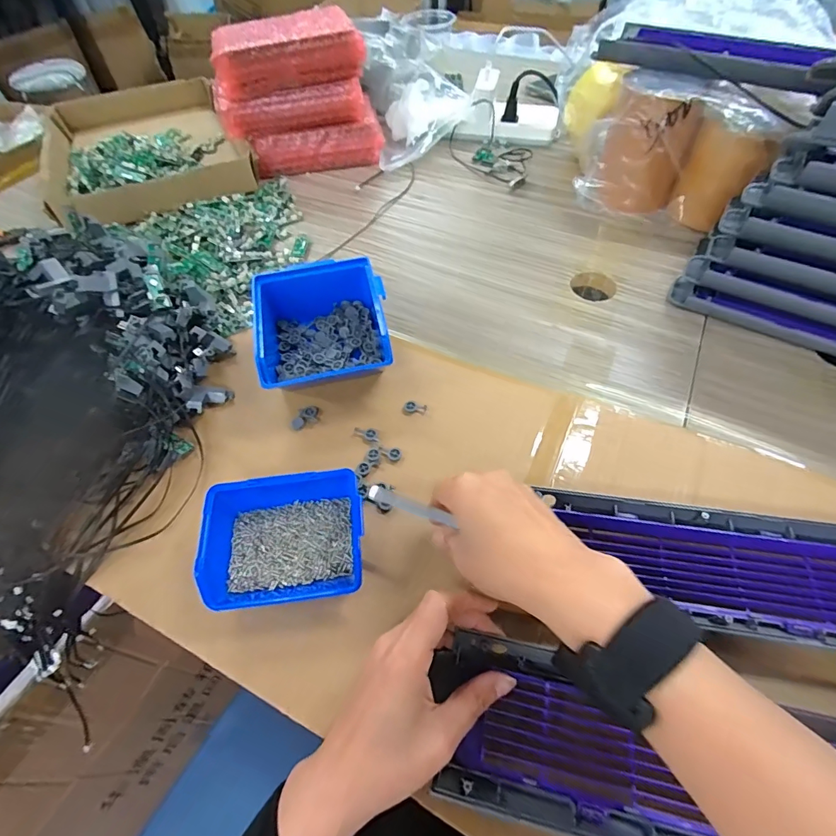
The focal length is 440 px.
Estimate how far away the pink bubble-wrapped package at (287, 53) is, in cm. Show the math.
Endpoints: (213, 69), (363, 38)
Actual span ≈ 21.5 cm
Span in the image = √((363 - 213)² + (69 - 38)²) = 153 px
Depth = focal length · actual span / span in the image = 440 · 21.5 / 153 = 61.8 cm
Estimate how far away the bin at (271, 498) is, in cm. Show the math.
Endpoints: (198, 540), (361, 540)
Actual span ≈ 11.9 cm
Span in the image = 361 - 198 = 163 px
Depth = focal length · actual span / span in the image = 440 · 11.9 / 163 = 32.1 cm
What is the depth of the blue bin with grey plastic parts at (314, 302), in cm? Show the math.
Endpoints: (252, 332), (385, 315)
Actual span ≈ 13.0 cm
Span in the image = √((385 - 252)² + (332 - 315)²) = 134 px
Depth = focal length · actual span / span in the image = 440 · 13.0 / 134 = 42.7 cm
